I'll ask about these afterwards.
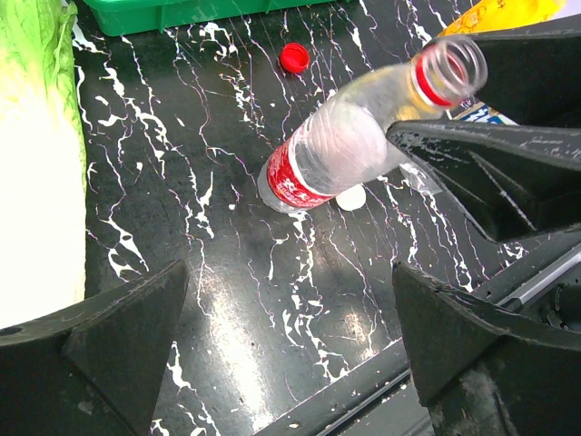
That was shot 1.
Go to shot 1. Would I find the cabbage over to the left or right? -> left
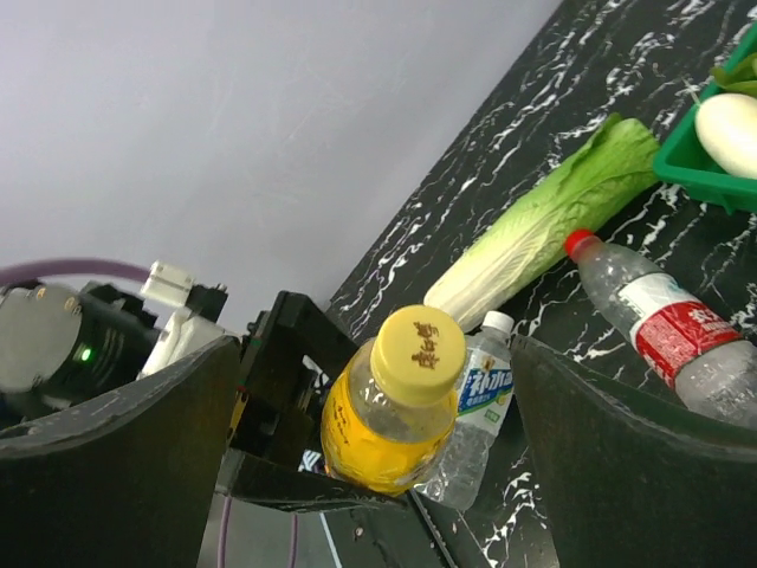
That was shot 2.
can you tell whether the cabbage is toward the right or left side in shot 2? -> right
